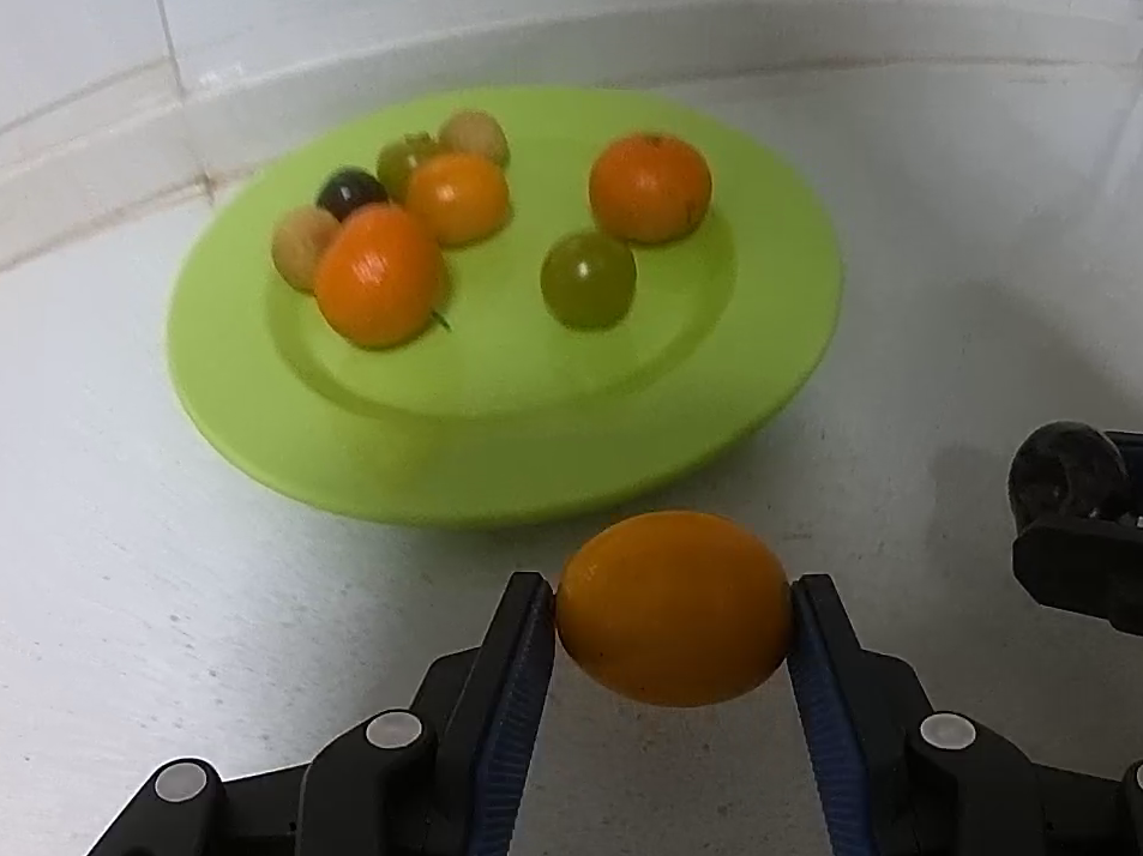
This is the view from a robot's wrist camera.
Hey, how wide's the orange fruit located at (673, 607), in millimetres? 37 mm wide.
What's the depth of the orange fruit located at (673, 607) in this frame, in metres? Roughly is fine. About 0.11 m from the camera.
